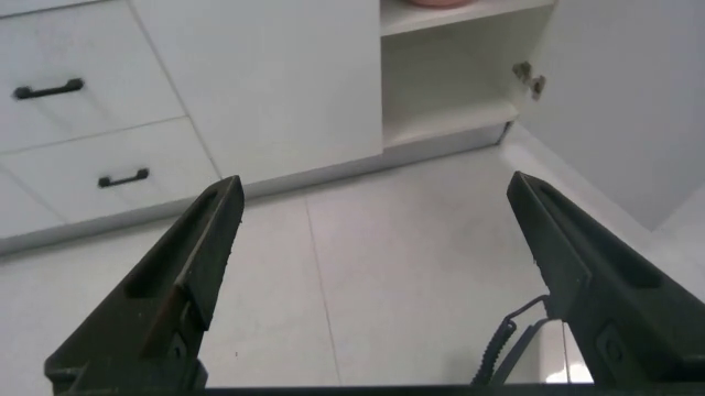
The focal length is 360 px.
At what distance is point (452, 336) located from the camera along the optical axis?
728mm

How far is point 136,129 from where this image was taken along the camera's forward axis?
71.3cm

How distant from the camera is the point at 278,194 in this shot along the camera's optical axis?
1002mm

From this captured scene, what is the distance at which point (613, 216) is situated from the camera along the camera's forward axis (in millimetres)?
880

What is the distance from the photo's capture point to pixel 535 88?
85.1 centimetres

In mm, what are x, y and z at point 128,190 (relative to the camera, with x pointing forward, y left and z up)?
(823, 506, 31)

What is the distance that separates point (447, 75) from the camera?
1.086m

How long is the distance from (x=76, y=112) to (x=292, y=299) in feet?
1.835

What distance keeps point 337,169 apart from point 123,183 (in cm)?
51.0

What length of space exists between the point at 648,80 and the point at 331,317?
73.6 cm

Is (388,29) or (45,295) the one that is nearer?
(388,29)

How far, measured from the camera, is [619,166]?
0.706 m

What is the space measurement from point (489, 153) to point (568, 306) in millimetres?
1039

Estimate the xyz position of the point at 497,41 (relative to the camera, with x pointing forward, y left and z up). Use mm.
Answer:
(937, -393, 431)

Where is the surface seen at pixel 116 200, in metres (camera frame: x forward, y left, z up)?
(0.838, 0.545, 0.008)

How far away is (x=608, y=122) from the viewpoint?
695 mm

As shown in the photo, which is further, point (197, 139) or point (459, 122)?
point (459, 122)

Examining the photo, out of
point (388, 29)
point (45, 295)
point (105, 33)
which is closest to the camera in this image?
point (105, 33)

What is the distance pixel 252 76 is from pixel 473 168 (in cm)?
64.7

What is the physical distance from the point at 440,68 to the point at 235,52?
2.267ft

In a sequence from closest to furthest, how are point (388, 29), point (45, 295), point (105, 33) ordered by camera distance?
point (105, 33)
point (388, 29)
point (45, 295)

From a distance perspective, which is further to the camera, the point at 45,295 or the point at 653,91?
the point at 45,295

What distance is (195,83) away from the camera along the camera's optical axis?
670mm
